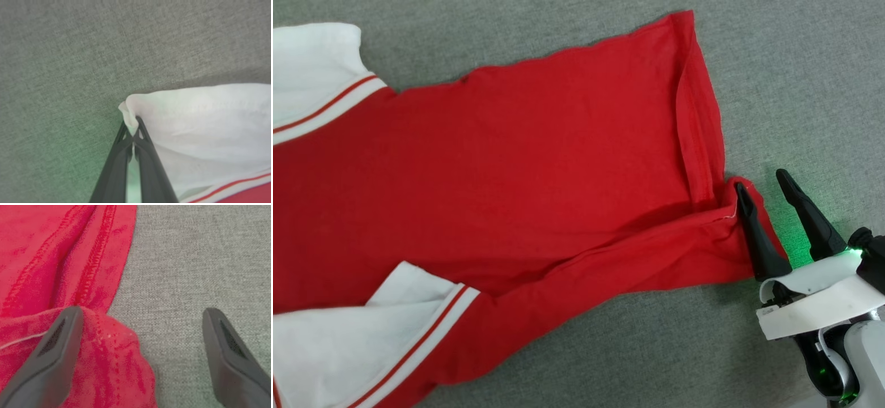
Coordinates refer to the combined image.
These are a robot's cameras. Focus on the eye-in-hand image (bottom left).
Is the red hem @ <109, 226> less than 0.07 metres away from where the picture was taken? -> Nope.
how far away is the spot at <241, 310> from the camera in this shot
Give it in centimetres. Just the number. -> 13.0
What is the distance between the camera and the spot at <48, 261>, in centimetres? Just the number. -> 14.6
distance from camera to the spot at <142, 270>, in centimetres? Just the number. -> 15.0
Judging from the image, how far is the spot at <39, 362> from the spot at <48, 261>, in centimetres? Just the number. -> 7.5
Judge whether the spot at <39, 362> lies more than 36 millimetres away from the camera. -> Yep.
